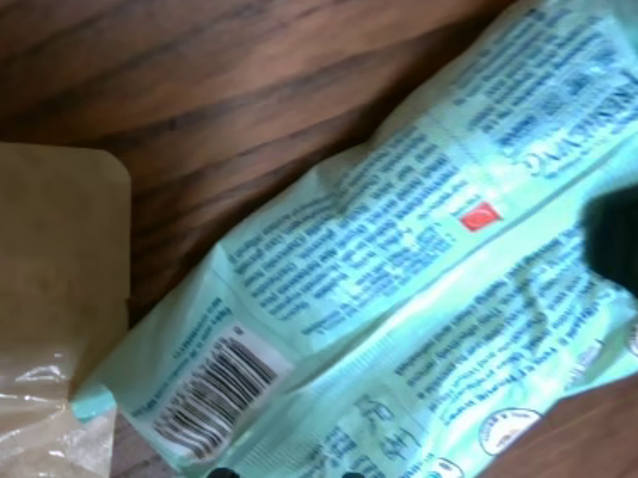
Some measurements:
Measured across, the barcode comes to 0.013m.
Measured from the camera, the barcode is 0.105m away.
The direct distance between the barcode @ <235, 376> and the green packet @ <393, 317> works out to 0.031m.
